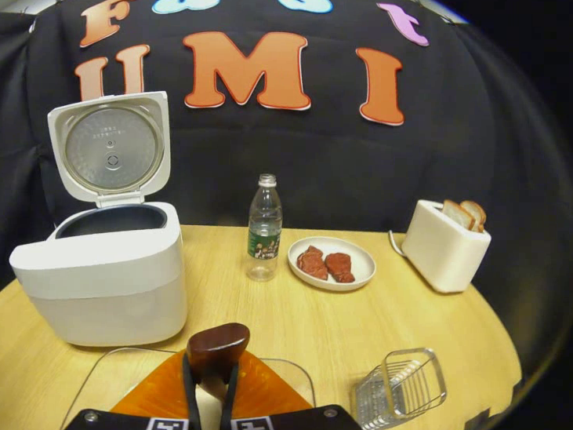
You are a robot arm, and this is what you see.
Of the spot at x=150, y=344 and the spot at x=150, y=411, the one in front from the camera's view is the spot at x=150, y=411.
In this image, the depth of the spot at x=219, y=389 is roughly 95 mm.
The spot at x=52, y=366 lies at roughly 168 mm from the camera.
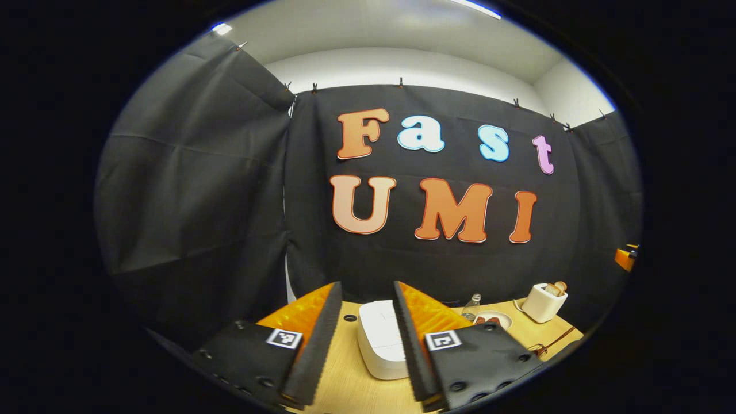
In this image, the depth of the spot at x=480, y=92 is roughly 773 mm.
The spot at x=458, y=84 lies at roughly 799 mm from the camera.
